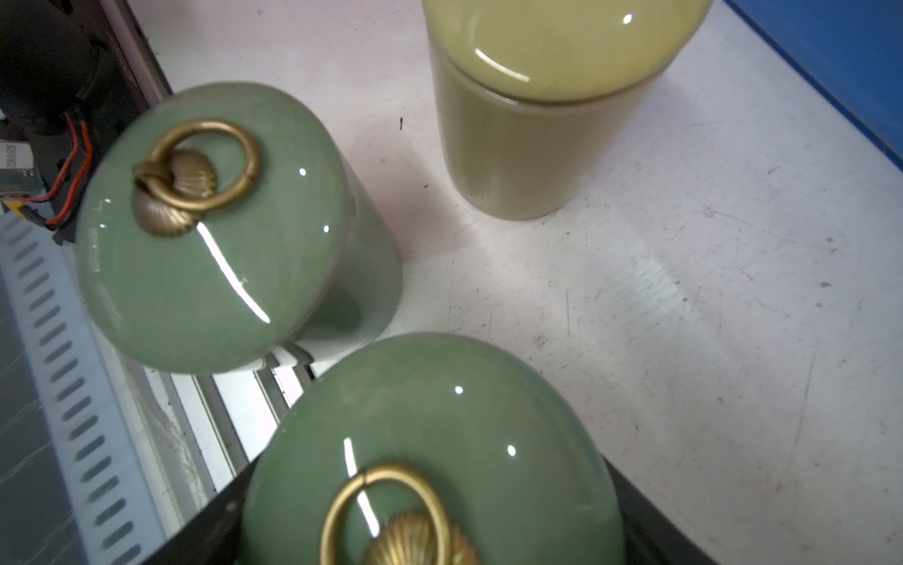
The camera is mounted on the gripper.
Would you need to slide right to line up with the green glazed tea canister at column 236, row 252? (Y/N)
N
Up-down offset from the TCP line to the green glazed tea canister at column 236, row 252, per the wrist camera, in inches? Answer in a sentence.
The gripper-frame vertical offset from the gripper line to the green glazed tea canister at column 236, row 252 comes out to 2.4 inches up.
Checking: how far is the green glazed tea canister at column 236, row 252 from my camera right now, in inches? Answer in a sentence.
The depth at the green glazed tea canister at column 236, row 252 is 3.0 inches.
